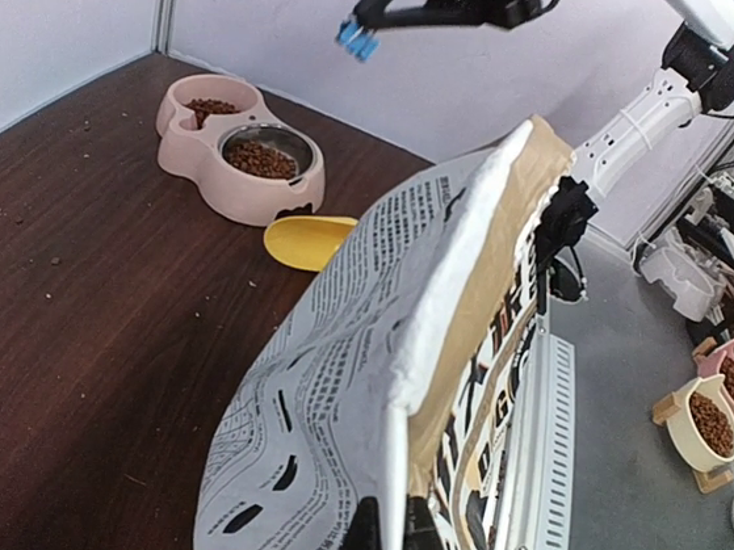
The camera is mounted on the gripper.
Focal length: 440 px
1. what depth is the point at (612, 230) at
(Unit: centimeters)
73.2 cm
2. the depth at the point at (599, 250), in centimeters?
70.3 cm
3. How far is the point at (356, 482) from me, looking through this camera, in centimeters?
11.6 cm
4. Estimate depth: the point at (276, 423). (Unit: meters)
0.169 m
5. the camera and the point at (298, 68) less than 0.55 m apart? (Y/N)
N
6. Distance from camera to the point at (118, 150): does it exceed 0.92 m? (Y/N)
N
